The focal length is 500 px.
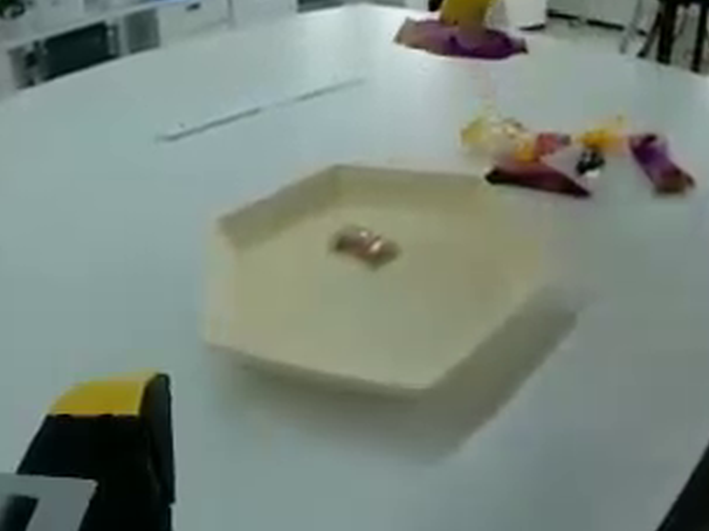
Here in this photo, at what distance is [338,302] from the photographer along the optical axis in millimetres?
300

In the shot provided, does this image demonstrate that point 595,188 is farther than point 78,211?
No

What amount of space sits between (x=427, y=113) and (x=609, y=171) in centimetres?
22.9

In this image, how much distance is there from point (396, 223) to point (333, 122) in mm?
231

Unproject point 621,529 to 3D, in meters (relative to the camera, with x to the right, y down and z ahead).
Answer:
(0.104, 0.120, 0.168)

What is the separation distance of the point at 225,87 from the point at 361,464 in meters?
0.619

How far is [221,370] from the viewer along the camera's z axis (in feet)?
0.887

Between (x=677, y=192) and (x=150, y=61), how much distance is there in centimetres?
96.4

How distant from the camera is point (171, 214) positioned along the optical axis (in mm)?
409

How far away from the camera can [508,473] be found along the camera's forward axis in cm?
20.3

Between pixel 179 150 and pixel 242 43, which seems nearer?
pixel 179 150

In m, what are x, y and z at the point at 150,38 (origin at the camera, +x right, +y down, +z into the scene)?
(-1.112, -1.101, 2.235)

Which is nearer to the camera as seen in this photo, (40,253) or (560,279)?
(560,279)

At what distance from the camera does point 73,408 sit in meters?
0.097

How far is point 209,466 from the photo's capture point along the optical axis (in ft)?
0.724

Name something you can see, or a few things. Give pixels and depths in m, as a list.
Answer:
- small sweet (363, 244): 0.335 m
- purple bar (459, 38): 0.281 m
- tray (387, 302): 0.298 m

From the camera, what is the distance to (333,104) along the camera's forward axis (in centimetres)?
59.6

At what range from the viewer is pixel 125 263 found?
357 millimetres
